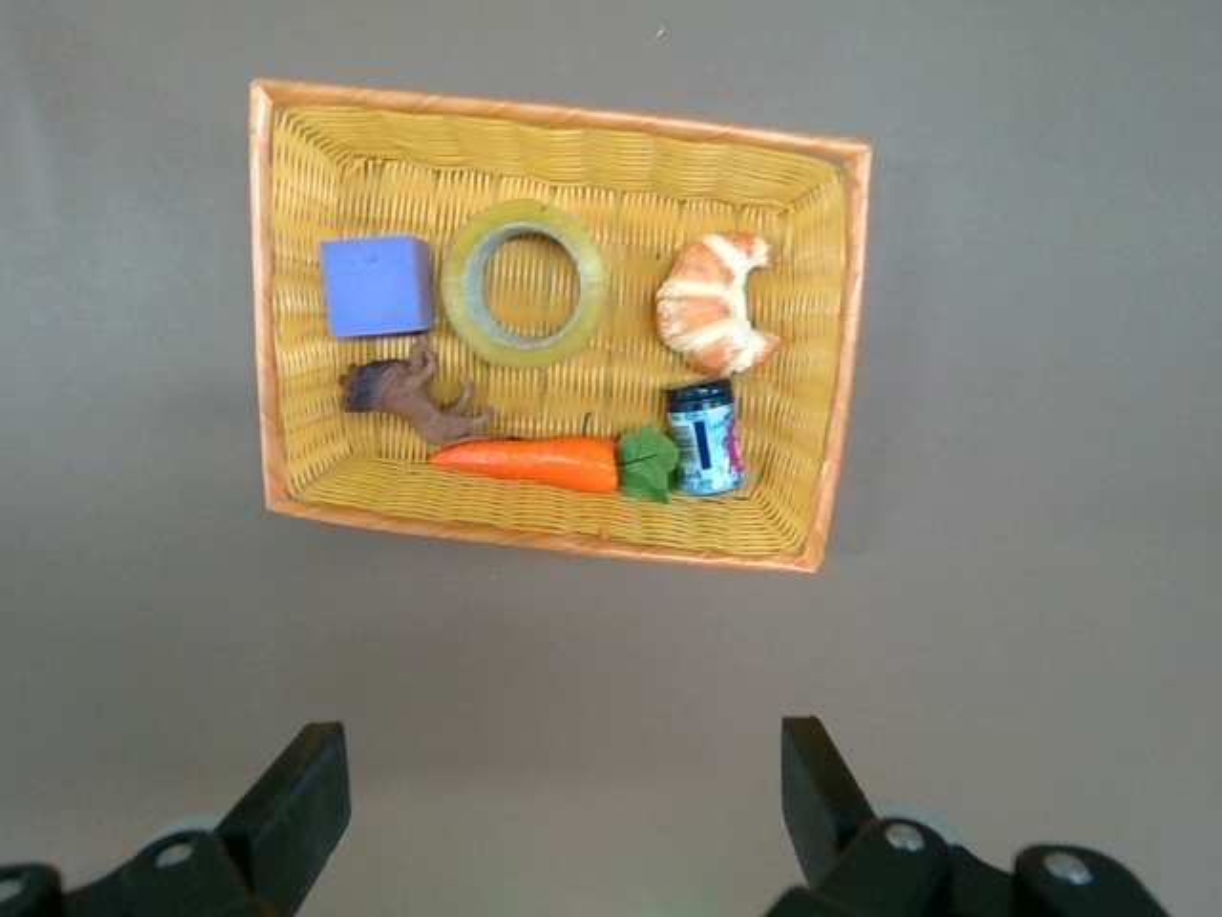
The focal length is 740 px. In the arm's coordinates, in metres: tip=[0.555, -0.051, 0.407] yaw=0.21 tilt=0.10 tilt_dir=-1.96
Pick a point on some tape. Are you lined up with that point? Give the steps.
Tape: at (516, 218)
Going straight down, the gripper lands at: (625, 439)
Gap right in the image ≈ -0.071 m
Gap up in the image ≈ 0.152 m
Image right, in the arm's axes = (cos(yaw), sin(yaw)) = (cos(0.21), sin(0.21)) = (0.978, 0.208)
Image up, in the arm's axes = (-sin(yaw), cos(yaw)) = (-0.208, 0.978)
Move = gap right × image right + gap up × image up = -0.071 × (0.978, 0.208) + 0.152 × (-0.208, 0.978) = (-0.101, 0.134) m
Goal = tip + move = (0.555, -0.051) + (-0.101, 0.134) = (0.454, 0.083) m
Distance to move = √((-0.101)² + 0.134²) = 0.168 m
Lined up (within 0.02 m)? 0.168 ≥ 0.02, so no
